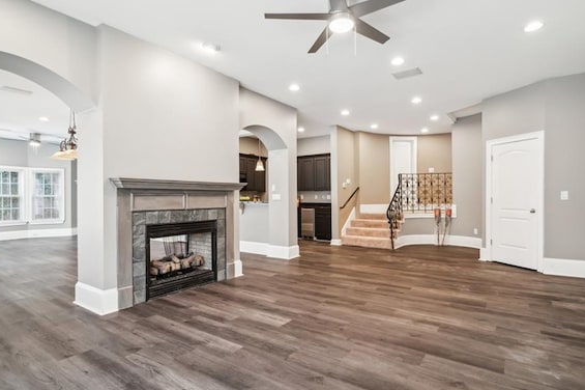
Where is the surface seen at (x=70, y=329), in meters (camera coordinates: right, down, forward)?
(-2.09, 1.27, 2.93)

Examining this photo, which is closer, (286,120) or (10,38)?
(10,38)

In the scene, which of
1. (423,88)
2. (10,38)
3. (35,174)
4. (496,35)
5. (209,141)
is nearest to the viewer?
(10,38)

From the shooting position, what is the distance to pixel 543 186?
4.73m

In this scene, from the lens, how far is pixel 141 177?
365 cm

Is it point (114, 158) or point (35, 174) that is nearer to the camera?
point (114, 158)

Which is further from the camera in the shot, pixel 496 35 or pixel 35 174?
pixel 35 174

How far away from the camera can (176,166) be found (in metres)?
4.01

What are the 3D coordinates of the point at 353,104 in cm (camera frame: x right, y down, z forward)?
(126, -184, 618)

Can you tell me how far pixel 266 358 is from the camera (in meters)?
2.28

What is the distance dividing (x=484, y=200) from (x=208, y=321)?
5.38m

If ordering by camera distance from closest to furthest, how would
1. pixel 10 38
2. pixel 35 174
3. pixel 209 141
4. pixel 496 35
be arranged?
pixel 10 38, pixel 496 35, pixel 209 141, pixel 35 174

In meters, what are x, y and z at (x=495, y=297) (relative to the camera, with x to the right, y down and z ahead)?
(2.49, 1.25, 3.56)

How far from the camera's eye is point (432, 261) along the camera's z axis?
18.7 ft

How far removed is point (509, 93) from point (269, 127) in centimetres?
434

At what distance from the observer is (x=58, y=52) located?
321 centimetres

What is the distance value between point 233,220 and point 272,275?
1.07m

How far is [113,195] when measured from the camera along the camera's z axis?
134 inches

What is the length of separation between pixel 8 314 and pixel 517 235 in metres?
7.20

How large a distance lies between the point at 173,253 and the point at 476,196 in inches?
272

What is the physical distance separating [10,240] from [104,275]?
28.4ft

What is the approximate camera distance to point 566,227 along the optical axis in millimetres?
4539

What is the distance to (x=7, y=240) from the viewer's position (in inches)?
365
